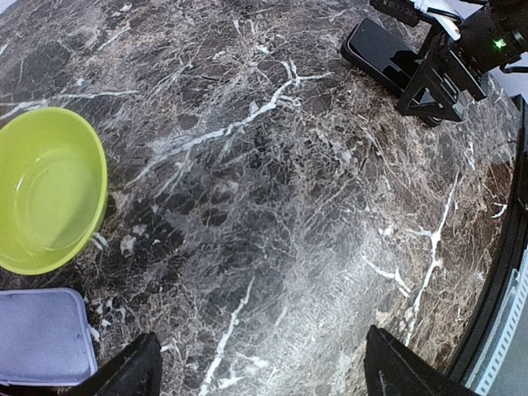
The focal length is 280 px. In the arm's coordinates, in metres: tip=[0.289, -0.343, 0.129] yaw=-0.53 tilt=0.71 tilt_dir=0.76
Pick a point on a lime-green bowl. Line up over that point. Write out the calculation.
Lime-green bowl: at (54, 181)
Spot straight below the gripper: (227, 309)
Offset right in the image ≈ -0.140 m
Offset up in the image ≈ 0.091 m
Image right, in the arm's axes = (cos(yaw), sin(yaw)) = (cos(-0.53), sin(-0.53)) = (0.863, -0.506)
Image up, in the arm's axes = (-sin(yaw), cos(yaw)) = (0.506, 0.863)
Move = offset right * image right + offset up * image up = -0.140 * (0.863, -0.506) + 0.091 * (0.506, 0.863) = (-0.075, 0.149) m
Target = tip + move = (0.289, -0.343) + (-0.075, 0.149) = (0.214, -0.194) m
Length of the move = sqrt((-0.075)^2 + 0.149^2) = 0.167 m
Lined up before moving (within 0.02 m)? 0.167 >= 0.02, so no
